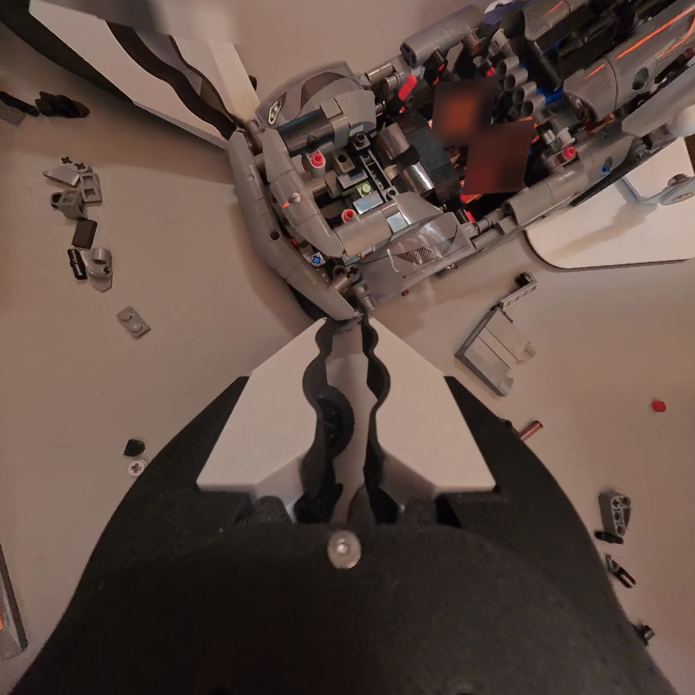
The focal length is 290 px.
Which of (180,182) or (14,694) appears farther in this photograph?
(180,182)

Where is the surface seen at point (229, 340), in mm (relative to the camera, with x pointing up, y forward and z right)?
(4, 169, -68)

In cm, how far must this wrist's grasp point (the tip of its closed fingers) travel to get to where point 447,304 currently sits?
7.9

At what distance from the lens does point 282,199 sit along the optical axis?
0.136 meters

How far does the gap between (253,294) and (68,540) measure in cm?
15.2

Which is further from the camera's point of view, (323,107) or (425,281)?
(425,281)

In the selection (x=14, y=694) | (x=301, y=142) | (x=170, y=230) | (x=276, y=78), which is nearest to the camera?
(x=14, y=694)

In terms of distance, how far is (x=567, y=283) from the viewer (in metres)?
0.212

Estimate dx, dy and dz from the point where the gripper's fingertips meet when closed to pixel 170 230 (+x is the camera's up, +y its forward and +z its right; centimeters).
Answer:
(5.4, 1.9, -10.5)

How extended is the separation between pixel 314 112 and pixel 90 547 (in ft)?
0.786

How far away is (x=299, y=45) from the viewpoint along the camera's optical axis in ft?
0.667

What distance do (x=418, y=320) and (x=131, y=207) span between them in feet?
0.606

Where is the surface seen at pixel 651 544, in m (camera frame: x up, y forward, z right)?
(-0.131, 0.193, 0.201)

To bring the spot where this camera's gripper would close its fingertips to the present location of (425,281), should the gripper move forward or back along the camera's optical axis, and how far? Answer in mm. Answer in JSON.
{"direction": "forward", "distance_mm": 42}

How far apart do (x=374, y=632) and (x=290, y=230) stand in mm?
153

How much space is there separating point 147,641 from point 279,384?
59 millimetres

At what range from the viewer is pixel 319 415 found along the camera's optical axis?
0.263ft

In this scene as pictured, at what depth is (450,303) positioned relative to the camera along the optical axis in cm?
19.5

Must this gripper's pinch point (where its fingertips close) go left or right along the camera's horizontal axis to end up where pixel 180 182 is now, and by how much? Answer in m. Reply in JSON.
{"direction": "left", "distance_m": 0.102}

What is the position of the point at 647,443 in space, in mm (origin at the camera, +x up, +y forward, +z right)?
(-67, 203, 209)

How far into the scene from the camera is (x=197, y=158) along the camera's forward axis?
181 mm

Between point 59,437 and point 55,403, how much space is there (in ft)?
0.057

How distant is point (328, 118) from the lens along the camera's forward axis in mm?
141

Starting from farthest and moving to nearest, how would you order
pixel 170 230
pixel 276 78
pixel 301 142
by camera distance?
1. pixel 276 78
2. pixel 170 230
3. pixel 301 142

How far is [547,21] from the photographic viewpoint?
142mm

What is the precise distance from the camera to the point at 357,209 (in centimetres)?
14.2

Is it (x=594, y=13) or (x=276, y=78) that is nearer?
(x=594, y=13)
